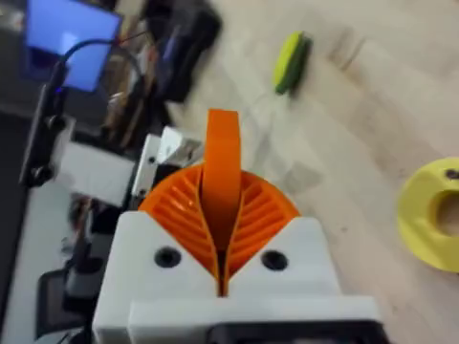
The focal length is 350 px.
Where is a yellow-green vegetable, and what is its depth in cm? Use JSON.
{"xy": [292, 59], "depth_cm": 48.5}
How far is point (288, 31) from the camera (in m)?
0.549
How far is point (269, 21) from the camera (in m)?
0.609
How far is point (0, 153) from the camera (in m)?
2.946
